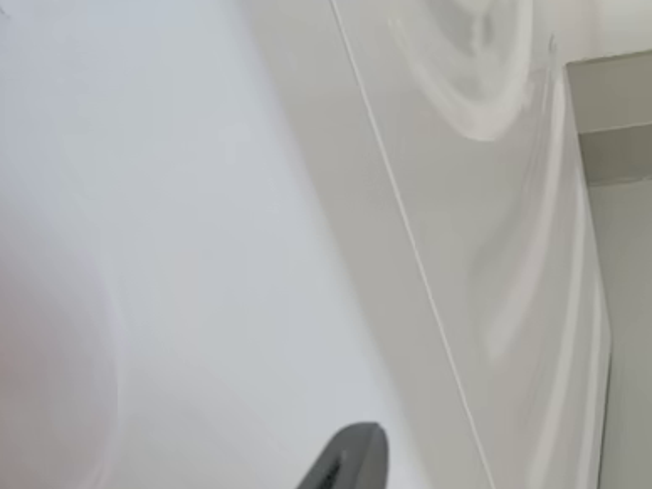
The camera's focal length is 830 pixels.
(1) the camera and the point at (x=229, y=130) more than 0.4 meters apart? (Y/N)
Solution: N
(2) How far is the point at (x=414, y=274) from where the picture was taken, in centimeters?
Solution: approx. 28.3 centimeters
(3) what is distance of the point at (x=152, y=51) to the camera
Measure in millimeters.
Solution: approx. 216 millimeters
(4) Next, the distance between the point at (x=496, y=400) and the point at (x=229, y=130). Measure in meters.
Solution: approx. 0.191 meters
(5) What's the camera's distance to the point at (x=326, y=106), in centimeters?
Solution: approx. 23.8 centimeters
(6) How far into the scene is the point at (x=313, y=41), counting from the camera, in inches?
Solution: approx. 9.2 inches
